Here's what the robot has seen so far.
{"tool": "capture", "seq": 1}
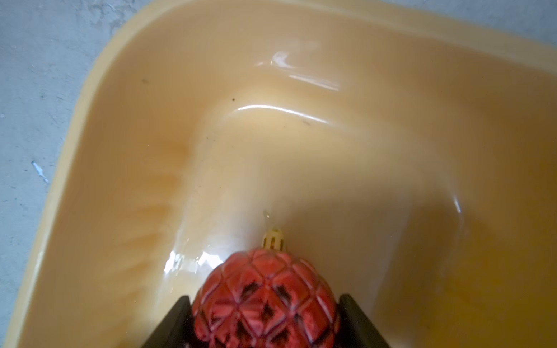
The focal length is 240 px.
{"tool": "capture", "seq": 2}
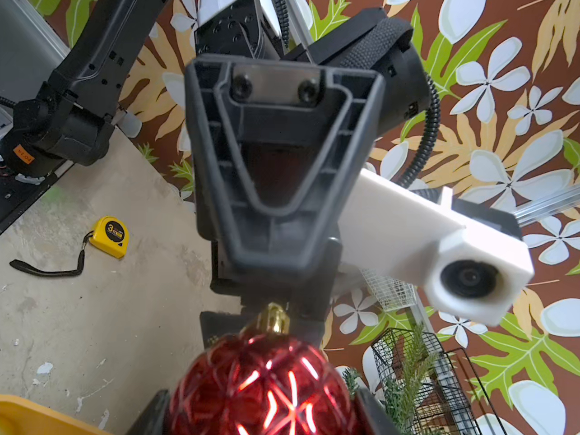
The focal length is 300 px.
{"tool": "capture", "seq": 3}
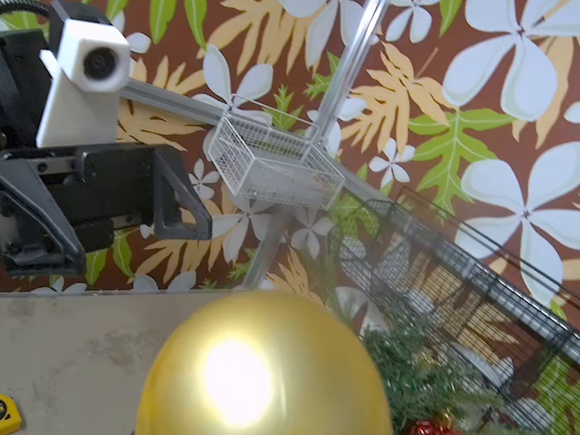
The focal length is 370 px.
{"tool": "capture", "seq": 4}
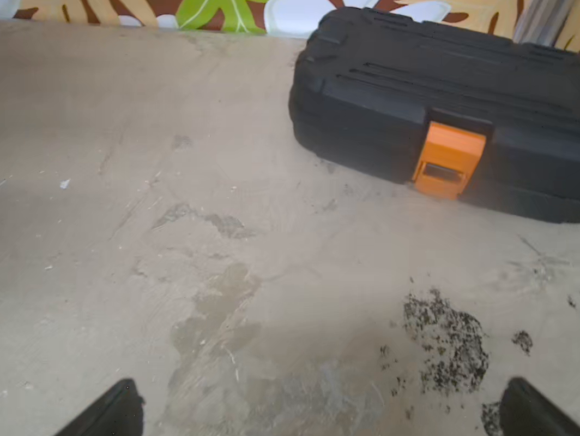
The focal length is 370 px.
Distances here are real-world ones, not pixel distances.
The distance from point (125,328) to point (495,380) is 0.205 m.
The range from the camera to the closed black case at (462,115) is 0.227 m.
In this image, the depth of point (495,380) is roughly 0.198 m.
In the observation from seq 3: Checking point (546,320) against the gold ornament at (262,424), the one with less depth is the gold ornament at (262,424).
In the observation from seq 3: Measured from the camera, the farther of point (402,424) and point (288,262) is point (288,262).
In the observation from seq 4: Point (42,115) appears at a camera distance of 0.324 m.
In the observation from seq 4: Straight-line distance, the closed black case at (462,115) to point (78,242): 0.260 m.
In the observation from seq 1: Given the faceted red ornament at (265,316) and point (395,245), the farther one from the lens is point (395,245).
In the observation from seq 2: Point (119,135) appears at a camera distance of 0.612 m.
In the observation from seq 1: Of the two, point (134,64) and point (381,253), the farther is point (381,253).
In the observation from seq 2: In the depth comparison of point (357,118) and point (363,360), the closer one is point (357,118).
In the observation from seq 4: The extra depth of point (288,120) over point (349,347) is 0.118 m.
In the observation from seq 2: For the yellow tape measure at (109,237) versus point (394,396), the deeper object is the yellow tape measure at (109,237).
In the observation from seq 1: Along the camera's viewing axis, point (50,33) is 0.152 m out.
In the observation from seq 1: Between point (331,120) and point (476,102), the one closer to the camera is point (476,102).
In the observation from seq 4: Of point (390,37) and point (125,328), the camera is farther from point (390,37).
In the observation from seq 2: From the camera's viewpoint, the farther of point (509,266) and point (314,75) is point (509,266).
